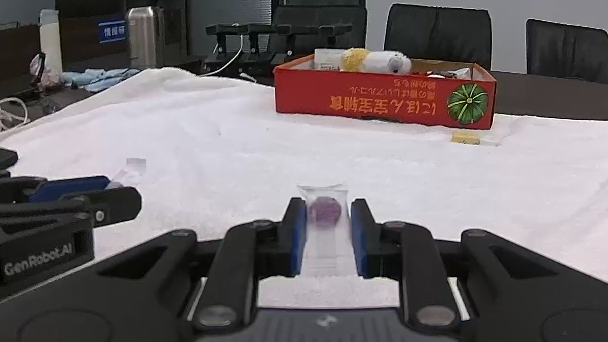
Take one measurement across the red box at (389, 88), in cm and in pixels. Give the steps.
True size ≈ 31.8 cm
Edges: (274, 79), (494, 98)
Apparent size = √((494 − 274)² + (98 − 79)²) = 221 px
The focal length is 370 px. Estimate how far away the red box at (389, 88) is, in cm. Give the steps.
Depth = focal length × true size ÷ apparent size = 370 × 31.8 ÷ 221 = 53.2 cm
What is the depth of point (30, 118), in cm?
54.9
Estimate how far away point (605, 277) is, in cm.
18.8
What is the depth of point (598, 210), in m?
0.269
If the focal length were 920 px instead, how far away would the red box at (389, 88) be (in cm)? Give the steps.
Depth = focal length × true size ÷ apparent size = 920 × 31.8 ÷ 221 = 132.4 cm
